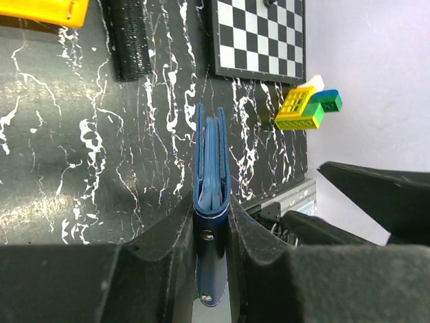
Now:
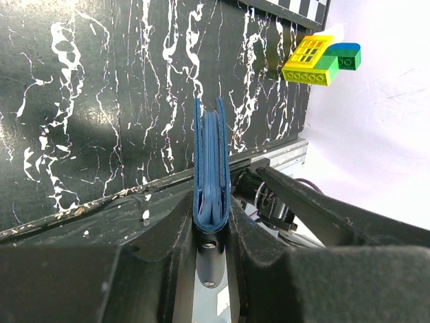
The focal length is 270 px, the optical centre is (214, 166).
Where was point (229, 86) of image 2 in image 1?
[228, 143]
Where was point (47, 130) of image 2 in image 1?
[79, 203]
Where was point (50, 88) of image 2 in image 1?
[80, 169]
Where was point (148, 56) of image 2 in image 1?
[155, 131]
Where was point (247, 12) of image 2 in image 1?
[234, 81]
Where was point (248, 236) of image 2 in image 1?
on the gripper
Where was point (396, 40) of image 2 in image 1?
[371, 80]
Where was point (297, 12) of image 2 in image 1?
[277, 73]
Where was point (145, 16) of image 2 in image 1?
[149, 102]
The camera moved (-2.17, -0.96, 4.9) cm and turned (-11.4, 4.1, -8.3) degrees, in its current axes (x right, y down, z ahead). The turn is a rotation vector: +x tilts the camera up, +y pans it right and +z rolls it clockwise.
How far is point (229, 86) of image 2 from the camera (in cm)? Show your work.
In image 1: (228, 143)
Lens distortion: small
With the camera's turn undone = (228, 143) rotated by (11.4, -4.1, 8.3) degrees = (216, 88)
Disparity in x = 216 - 229 = -13 px
Pixels from centre = 216 - 214 = 2 px
Depth = (focal length · move right - pixels from centre · move ahead) / disparity = (270 · (-2.17) - 2 · 4.9) / (-13) = (-585.9 - 9.8) / (-13) = -595.7 / (-13) = 45.8 cm
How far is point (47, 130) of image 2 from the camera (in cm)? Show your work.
In image 1: (79, 203)
Lens distortion: small
With the camera's turn undone = (79, 203) rotated by (11.4, -4.1, 8.3) degrees = (54, 127)
Disparity in x = 54 - 47 = 7 px, too small to triangulate
Estimated depth ≈ 27.9 cm
